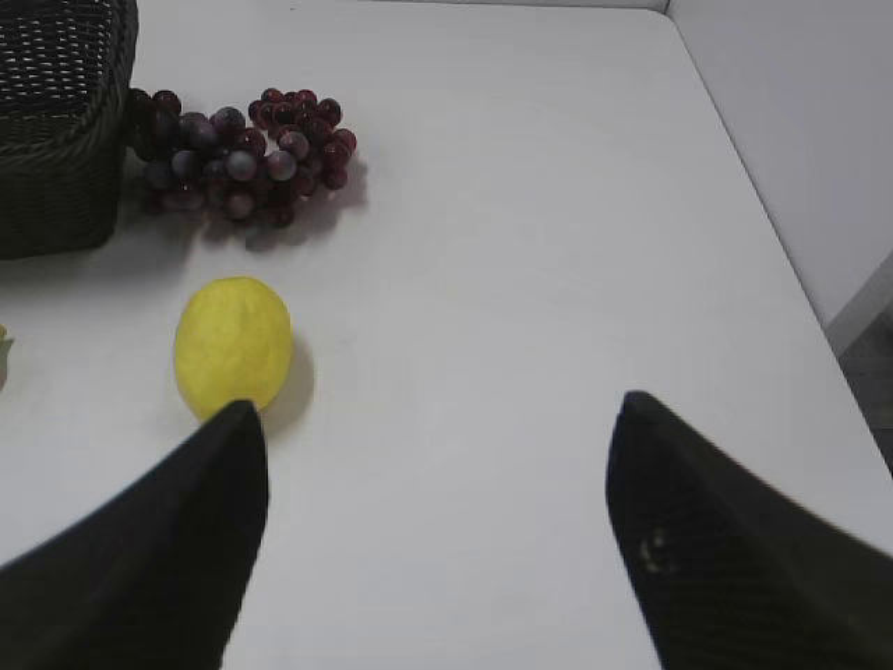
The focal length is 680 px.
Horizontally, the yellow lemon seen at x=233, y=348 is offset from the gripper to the left.
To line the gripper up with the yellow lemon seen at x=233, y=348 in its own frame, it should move 4 inches to the left and 4 inches down.
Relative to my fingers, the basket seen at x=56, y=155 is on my left.
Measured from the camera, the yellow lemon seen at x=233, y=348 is 14 inches away.
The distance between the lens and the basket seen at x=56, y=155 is 14 inches.
